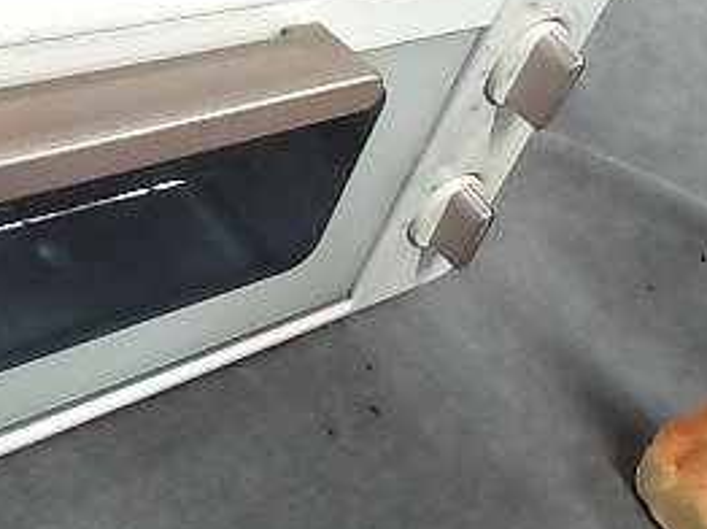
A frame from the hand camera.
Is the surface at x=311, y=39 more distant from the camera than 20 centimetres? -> yes
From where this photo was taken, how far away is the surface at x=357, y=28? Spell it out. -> thirty-five centimetres
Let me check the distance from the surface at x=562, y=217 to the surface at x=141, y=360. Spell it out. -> twenty-nine centimetres
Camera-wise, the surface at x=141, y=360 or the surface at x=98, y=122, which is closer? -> the surface at x=98, y=122
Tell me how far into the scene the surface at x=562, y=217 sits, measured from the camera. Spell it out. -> sixty-four centimetres
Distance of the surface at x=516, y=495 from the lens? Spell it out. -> fifty centimetres
